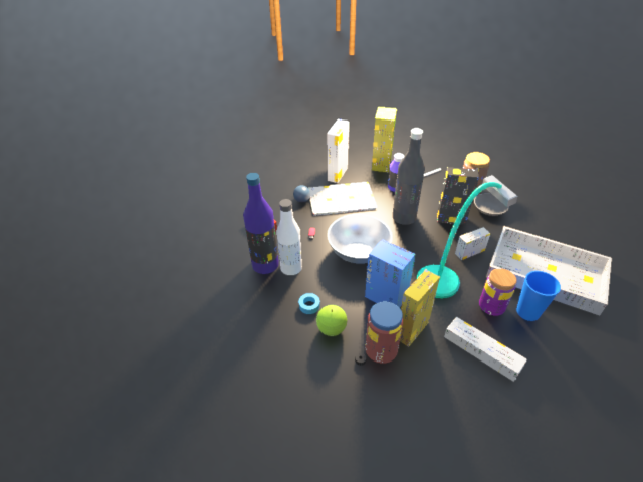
the box seen at [456, 194] to the bowl seen at [489, 204] dist ... 20 centimetres.
distance from camera to the bowl seen at [489, 204] ... 143 centimetres.
depth reading for the box seen at [456, 194] ... 130 centimetres.
viewer distance to point [334, 167] ... 150 centimetres.
point [266, 171] camera depth ... 159 centimetres.
point [139, 418] → point [481, 233] length ... 97 centimetres.
